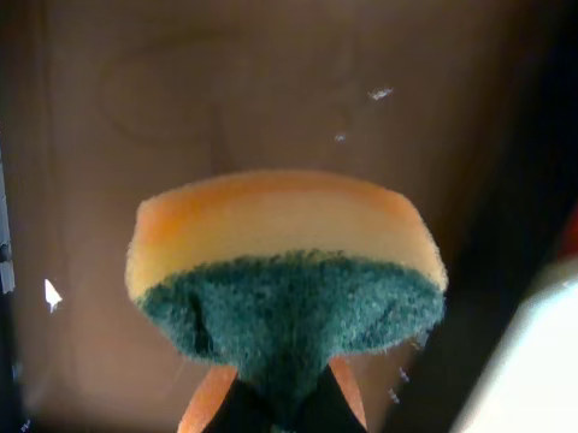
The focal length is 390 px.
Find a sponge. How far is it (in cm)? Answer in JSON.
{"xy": [285, 276], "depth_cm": 6.4}
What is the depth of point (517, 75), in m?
0.129
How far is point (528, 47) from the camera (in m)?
0.125
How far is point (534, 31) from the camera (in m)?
0.123
